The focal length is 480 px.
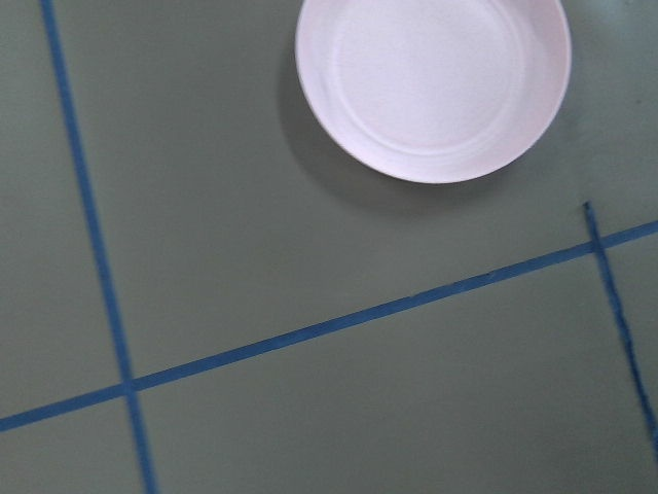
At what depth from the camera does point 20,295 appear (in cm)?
38.2

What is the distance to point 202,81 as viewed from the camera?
0.406 m

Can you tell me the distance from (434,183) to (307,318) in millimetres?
150

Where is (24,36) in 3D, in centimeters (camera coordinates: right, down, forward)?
(-25.9, -18.1, 40.2)

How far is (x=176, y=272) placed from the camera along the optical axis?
0.390m

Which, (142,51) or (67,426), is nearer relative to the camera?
(67,426)

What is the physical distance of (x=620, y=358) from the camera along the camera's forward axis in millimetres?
402

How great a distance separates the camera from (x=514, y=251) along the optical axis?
40.7cm

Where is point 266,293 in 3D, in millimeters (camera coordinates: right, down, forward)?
(-51, 36, 392)

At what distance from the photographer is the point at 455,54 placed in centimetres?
41.5

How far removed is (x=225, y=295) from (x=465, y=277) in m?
0.200

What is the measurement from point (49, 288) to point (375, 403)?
0.914ft

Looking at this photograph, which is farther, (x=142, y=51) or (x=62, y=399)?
(x=142, y=51)

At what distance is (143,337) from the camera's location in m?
0.384

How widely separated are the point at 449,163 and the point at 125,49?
0.290 metres

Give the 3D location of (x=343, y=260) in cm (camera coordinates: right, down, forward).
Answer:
(1.2, 0.9, 39.8)

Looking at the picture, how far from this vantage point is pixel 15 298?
15.02 inches

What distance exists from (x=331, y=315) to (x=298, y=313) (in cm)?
2.7

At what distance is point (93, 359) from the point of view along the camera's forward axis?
380mm

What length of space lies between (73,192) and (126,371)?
5.95 inches
